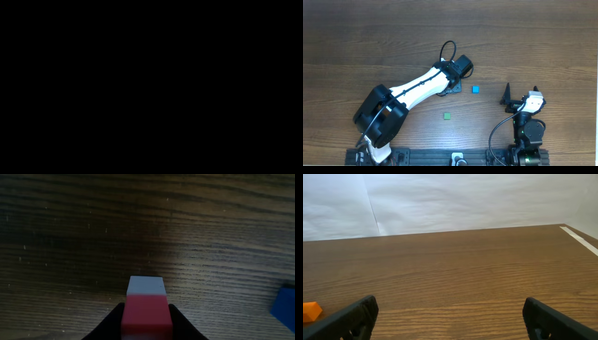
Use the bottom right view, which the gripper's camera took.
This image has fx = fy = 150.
If we only count the gripper's forward direction, how far is the orange cube located at (x=311, y=311) from the fingertips?
A) 27.1 cm
B) 9.5 cm
C) 16.1 cm
B
Tell me if the orange cube located at (x=311, y=311) is further right than the fingers.
A) No
B) Yes
A
